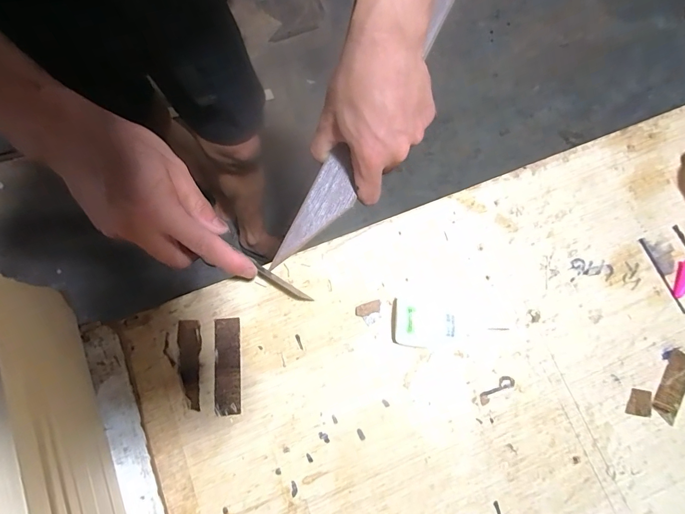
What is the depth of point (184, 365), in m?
0.295
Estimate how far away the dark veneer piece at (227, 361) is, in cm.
29.9
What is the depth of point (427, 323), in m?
0.293
